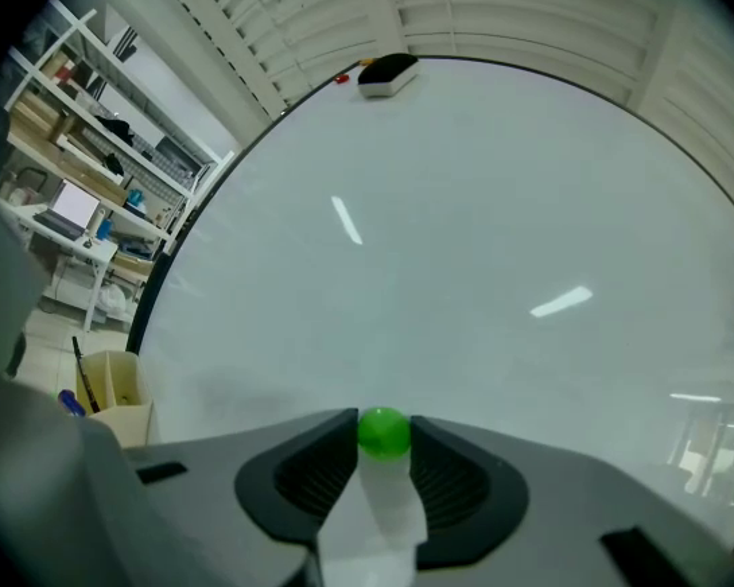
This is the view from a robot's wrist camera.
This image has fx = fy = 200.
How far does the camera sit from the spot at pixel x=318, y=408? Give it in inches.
Around 5.0 inches
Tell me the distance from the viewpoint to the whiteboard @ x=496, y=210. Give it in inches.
Around 5.3 inches
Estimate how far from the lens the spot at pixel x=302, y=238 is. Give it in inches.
Around 7.0 inches
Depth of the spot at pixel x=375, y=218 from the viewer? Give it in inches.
Around 6.4 inches
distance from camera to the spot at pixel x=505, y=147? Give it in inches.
Around 6.0 inches
